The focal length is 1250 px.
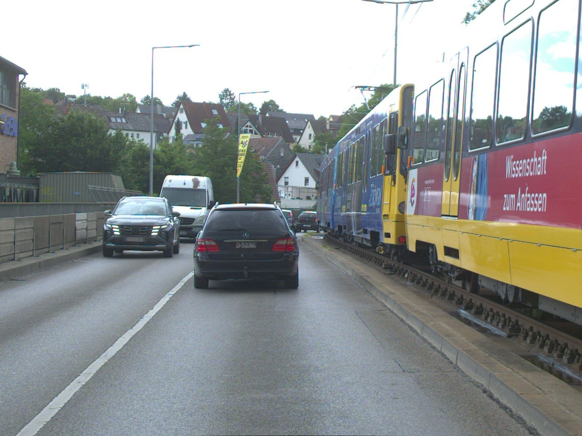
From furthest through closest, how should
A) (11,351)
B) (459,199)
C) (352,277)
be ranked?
(352,277) > (459,199) > (11,351)

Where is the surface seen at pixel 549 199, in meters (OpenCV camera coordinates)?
(2.16, -0.16, 10.46)

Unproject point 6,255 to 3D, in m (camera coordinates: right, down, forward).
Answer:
(-5.50, 0.72, 24.04)

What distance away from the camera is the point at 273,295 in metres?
20.3

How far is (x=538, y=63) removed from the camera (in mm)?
11224

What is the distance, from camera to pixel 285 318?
53.8 feet

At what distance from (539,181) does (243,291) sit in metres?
11.0

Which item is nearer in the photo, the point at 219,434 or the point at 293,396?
the point at 219,434

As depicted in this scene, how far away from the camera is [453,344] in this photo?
12.2 metres

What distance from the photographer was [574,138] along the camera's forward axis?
9456mm

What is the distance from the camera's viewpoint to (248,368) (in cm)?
1150

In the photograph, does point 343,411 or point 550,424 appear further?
point 343,411

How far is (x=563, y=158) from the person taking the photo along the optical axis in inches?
392

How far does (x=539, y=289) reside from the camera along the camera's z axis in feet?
35.3

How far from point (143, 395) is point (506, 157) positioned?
4.60 metres

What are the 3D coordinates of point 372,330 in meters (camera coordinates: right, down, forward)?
(0.98, 1.35, 15.09)

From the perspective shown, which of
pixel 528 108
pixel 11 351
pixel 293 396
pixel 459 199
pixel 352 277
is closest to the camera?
pixel 293 396

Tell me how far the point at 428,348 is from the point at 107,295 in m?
8.22

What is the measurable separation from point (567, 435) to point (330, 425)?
1.81 meters

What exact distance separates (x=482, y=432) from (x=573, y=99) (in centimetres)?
288

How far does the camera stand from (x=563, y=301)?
9964 mm

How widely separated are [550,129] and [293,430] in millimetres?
4062

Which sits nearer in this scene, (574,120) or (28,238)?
(574,120)
